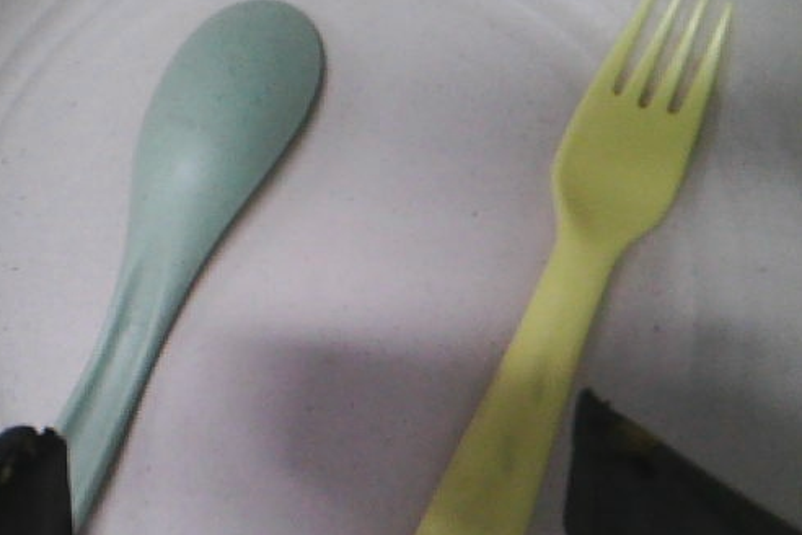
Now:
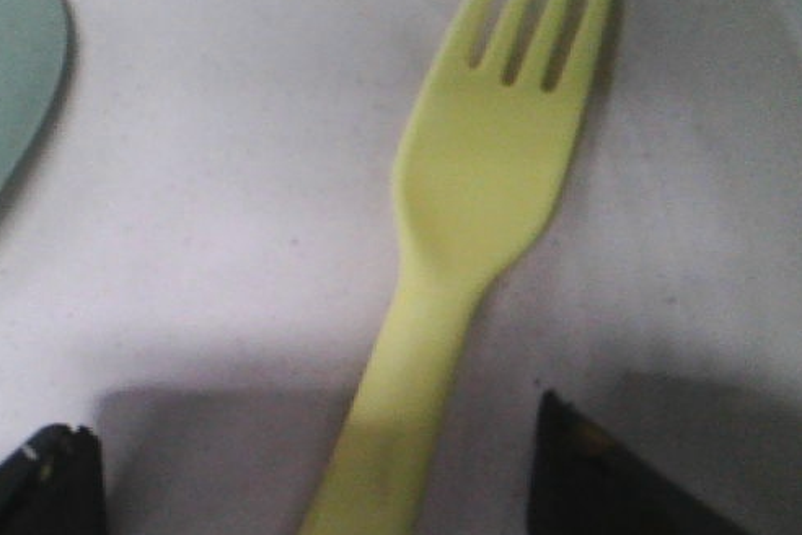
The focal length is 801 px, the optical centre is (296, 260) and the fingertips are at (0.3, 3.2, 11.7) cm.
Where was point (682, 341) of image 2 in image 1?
[770, 313]
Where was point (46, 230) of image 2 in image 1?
[295, 198]
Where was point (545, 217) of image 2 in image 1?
[667, 204]
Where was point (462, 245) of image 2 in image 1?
[604, 219]
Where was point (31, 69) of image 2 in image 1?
[298, 84]
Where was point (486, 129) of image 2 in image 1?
[626, 137]
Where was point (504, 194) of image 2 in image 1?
[637, 185]
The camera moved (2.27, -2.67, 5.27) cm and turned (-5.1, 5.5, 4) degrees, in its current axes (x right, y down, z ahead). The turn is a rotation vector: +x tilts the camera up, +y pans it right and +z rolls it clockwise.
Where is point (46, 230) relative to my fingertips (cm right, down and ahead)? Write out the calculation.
In image 1: (295, 198)
Lens distortion: small
Without the rotation = (295, 198) rotated by (5.1, -5.5, -4) degrees = (211, 128)
Shift in x = 211 - 46 = 165 px
Pixels from centre = 211 - 296 = -85 px
Depth = (focal length · move right - pixels from centre · move ahead) / shift = (801 · 2.27 - (-85) · 5.27) / 165 = (1818.27 - (-447.95)) / 165 = 2266.22 / 165 = 13.7 cm
Right of the camera = (x - centre x) · depth / focal length = (46 - 296) · 13.7 / 801 = -4.3 cm
Down from the camera = (y - centre y) · depth / focal length = (230 - 260) · 13.7 / 801 = -0.5 cm
From the fingertips = (right, down, depth) - fingertips = (-4.3, -0.5, 13.7) - (0.3, 3.2, 11.7) = (-4.6, -3.7, 2.0) cm
Between the fingers? no
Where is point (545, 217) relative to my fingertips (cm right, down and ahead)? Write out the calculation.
In image 1: (667, 204)
Lens distortion: small
Without the rotation = (667, 204) rotated by (5.1, -5.5, -4) degrees = (574, 113)
Shift in y = 113 - 217 = -104 px
Pixels from centre = 113 - 260 = -147 px
Depth = (focal length · move down - pixels from centre · move ahead) / shift = (801 · (-2.67) - (-147) · 5.27) / (-104) = (-2138.67 - (-774.69)) / (-104) = -1363.98 / (-104) = 13.1 cm
Right of the camera = (x - centre x) · depth / focal length = (545 - 296) · 13.1 / 801 = 4.1 cm
Down from the camera = (y - centre y) · depth / focal length = (217 - 260) · 13.1 / 801 = -0.7 cm
From the fingertips = (right, down, depth) - fingertips = (4.1, -0.7, 13.1) - (0.3, 3.2, 11.7) = (3.8, -3.9, 1.4) cm
Between the fingers? no
